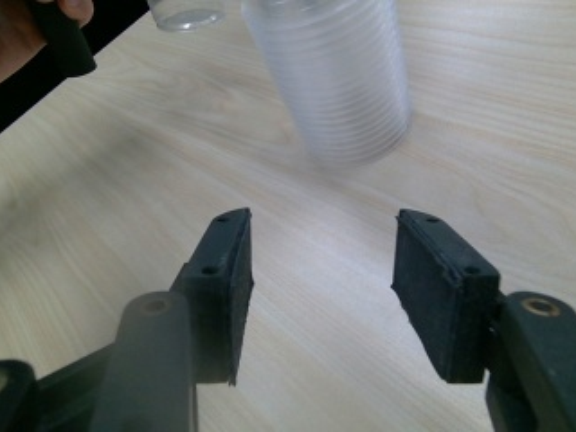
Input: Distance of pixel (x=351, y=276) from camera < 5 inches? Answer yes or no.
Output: No.
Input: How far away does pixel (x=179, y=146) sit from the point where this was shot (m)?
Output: 0.308 meters.
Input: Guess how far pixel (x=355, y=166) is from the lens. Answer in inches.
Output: 9.1 inches.
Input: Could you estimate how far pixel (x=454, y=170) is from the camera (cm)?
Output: 20.4 centimeters.
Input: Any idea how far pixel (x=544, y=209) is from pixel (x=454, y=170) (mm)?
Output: 46 millimeters.
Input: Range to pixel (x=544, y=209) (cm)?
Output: 17.5 centimeters.
